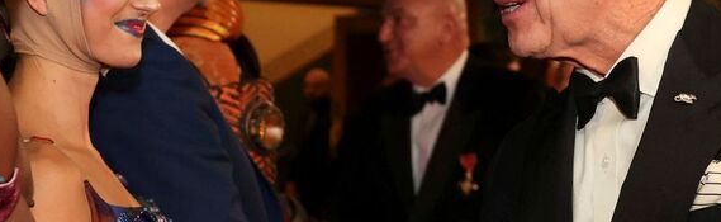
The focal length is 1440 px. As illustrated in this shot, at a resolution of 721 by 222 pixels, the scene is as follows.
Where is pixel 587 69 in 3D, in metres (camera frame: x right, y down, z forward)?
(0.38, -0.07, 2.43)

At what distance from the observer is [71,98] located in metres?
2.28

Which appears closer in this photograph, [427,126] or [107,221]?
[107,221]

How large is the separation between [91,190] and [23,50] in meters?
0.32

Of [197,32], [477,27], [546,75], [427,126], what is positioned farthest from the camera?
[477,27]

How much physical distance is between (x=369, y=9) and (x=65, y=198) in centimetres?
639

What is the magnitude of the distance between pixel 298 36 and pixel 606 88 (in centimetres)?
593

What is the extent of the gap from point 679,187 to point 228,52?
65.0 inches

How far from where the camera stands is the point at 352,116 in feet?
19.1

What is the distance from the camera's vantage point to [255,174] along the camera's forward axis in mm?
2820

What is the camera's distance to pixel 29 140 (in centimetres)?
211

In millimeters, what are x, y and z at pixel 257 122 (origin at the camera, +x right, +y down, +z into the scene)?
(-248, 28, 3478)

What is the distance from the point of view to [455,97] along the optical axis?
551 centimetres

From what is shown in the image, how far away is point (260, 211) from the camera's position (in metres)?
2.71

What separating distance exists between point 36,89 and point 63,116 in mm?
61

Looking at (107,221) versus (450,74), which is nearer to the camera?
(107,221)

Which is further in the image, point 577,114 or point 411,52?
point 411,52

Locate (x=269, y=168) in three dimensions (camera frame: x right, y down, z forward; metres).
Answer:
(-0.22, 0.14, 3.54)

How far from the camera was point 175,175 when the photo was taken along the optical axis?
2502mm

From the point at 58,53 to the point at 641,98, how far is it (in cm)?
93

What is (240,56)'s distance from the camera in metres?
4.00

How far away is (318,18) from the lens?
8198mm

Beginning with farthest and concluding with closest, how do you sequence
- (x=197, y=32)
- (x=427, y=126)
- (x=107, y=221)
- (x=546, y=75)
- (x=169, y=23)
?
(x=546, y=75)
(x=427, y=126)
(x=197, y=32)
(x=169, y=23)
(x=107, y=221)
